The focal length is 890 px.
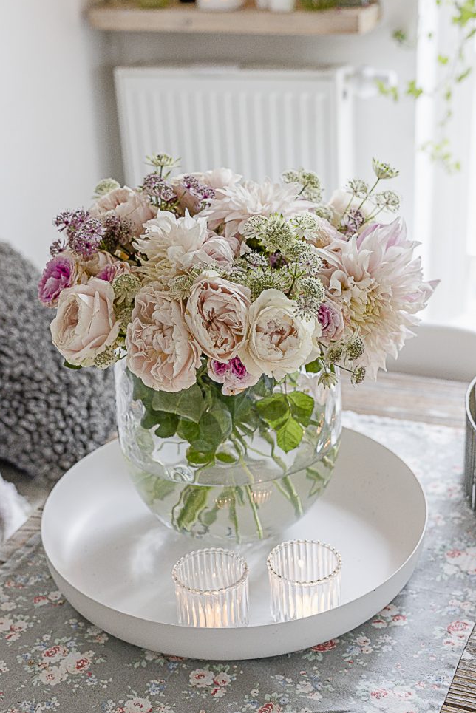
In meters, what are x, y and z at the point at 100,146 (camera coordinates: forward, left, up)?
(2.62, 0.40, 0.62)

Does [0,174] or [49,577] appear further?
[0,174]

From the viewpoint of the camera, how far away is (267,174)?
2443mm

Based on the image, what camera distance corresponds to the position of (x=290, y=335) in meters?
0.81

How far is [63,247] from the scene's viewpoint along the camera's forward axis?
968mm

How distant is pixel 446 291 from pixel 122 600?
1891 mm

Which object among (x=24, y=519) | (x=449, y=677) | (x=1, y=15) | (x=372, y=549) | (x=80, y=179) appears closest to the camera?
(x=449, y=677)

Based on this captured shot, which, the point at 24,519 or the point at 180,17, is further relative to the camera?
the point at 180,17

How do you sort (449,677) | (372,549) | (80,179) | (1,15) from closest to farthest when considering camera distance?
1. (449,677)
2. (372,549)
3. (1,15)
4. (80,179)

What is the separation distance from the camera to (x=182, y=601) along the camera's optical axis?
0.93 meters

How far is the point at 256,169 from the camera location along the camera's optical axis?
96.7 inches

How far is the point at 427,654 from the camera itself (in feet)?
2.95

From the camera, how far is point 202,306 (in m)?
0.81

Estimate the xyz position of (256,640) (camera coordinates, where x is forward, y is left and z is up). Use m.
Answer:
(0.89, -0.02, -0.28)

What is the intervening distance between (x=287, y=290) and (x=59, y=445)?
2.94 ft

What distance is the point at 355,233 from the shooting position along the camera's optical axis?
0.95 metres

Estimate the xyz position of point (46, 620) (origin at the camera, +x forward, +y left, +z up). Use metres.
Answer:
(0.99, 0.21, -0.29)

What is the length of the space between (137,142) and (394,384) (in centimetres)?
140

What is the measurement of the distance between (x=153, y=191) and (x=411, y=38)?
155 cm

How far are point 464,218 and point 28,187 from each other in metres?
1.22

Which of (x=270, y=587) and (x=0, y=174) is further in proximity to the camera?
(x=0, y=174)

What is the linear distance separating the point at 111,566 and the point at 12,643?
15 centimetres

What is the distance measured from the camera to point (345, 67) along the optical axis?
2298 millimetres
